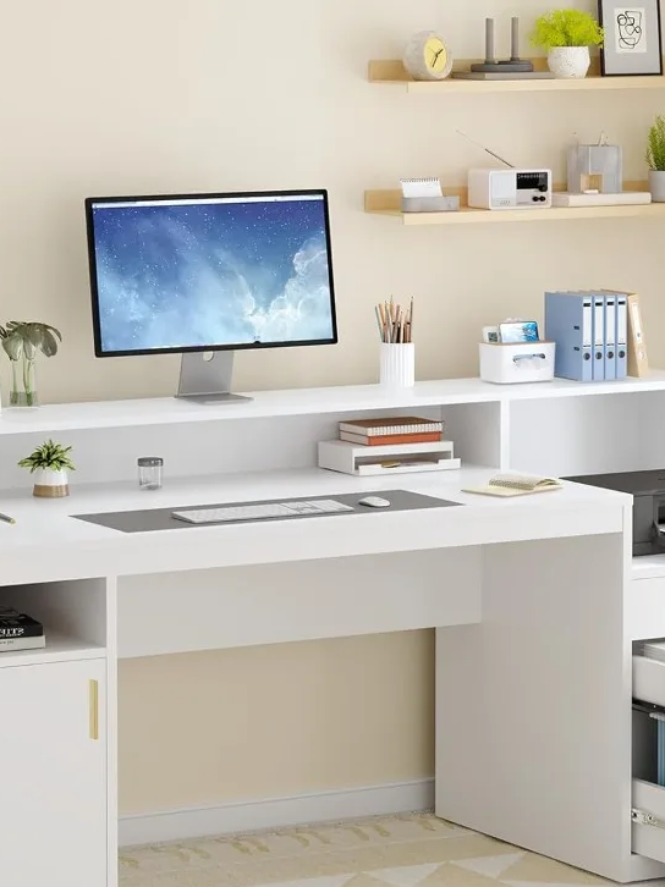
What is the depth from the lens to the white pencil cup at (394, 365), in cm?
718.8
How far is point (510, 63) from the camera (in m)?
7.27
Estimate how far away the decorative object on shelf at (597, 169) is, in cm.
750.7
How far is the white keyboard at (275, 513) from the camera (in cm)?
633.6
